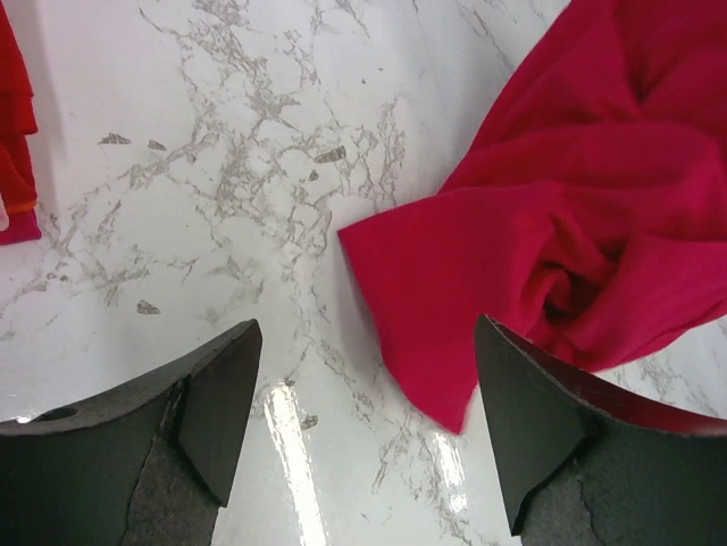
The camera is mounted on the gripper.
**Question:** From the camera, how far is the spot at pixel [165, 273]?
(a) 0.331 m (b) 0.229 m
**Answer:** b

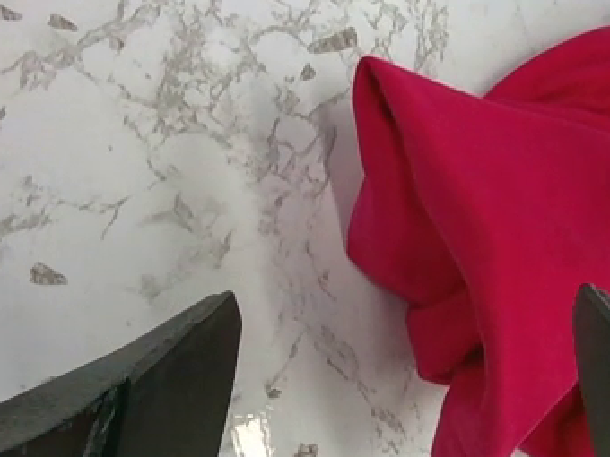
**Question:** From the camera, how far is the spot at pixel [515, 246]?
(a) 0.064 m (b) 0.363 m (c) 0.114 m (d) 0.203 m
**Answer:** d

